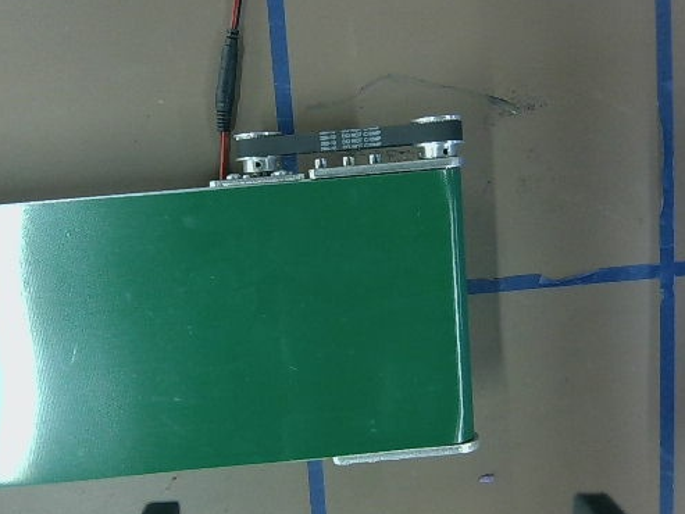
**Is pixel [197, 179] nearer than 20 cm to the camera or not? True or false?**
false

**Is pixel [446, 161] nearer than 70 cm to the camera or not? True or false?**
true

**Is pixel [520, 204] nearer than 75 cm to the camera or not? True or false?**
true

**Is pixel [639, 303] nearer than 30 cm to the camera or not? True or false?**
false

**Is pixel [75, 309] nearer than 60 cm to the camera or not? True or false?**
true

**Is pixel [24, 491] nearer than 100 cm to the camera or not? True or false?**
true

